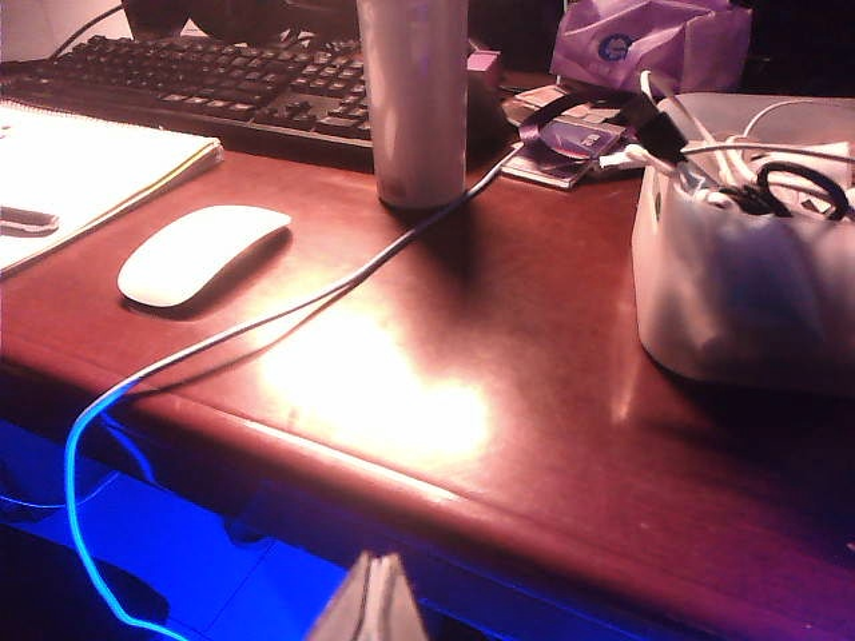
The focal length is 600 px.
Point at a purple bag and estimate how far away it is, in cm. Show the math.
Position in the image: (690, 40)
Edge pixels: (555, 46), (747, 46)
Apparent span = 747 − 555 = 192 px
Real span ≈ 15.7 cm
Distance from the camera = focal length × real span ÷ apparent span = 600 × 15.7 ÷ 192 = 49.1 cm
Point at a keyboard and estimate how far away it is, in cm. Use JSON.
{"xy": [283, 99], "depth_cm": 54.2}
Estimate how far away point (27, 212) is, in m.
0.40
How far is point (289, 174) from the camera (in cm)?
47.7
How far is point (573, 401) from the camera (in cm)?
27.3
